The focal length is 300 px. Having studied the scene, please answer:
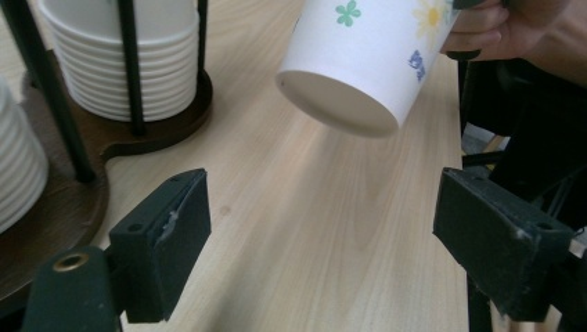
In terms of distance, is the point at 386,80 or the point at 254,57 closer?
the point at 386,80

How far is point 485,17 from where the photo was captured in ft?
0.60

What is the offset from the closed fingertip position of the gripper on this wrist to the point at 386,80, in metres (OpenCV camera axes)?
(0.023, -0.038, -0.007)

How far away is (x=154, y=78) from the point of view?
0.516 ft

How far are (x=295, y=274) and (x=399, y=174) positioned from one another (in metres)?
0.12

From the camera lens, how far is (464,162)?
1258mm

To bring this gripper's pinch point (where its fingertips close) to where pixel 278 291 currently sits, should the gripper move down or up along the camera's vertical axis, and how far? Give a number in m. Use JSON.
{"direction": "down", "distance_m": 0.055}

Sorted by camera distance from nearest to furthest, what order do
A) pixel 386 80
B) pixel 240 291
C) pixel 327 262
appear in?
pixel 386 80 → pixel 240 291 → pixel 327 262

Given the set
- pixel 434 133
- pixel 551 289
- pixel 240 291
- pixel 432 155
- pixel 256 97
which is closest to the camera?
pixel 551 289

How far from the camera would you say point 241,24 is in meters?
0.31

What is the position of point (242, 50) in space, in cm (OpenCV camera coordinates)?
(-4.7, -10.8, 27.9)

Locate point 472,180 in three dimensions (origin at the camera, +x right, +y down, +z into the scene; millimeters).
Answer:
(51, 4, 85)

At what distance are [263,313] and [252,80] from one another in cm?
18.2

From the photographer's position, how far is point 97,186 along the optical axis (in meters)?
0.15

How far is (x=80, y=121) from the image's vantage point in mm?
166

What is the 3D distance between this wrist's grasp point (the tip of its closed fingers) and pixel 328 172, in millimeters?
101

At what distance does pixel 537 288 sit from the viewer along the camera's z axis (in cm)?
6.4

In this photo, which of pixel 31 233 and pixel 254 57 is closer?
pixel 31 233

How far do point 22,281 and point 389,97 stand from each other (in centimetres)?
15.5

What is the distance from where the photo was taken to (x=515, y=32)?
20.8 centimetres

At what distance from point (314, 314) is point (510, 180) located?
378mm

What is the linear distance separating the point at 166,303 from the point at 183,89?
0.468ft

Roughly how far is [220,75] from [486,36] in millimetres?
193

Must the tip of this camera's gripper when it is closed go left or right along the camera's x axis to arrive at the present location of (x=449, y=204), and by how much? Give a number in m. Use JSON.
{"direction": "right", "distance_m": 0.036}

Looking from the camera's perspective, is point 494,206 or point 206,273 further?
point 206,273

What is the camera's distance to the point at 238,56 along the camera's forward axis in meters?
0.27

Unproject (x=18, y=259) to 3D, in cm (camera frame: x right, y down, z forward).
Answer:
(-11.0, 3.7, 11.9)
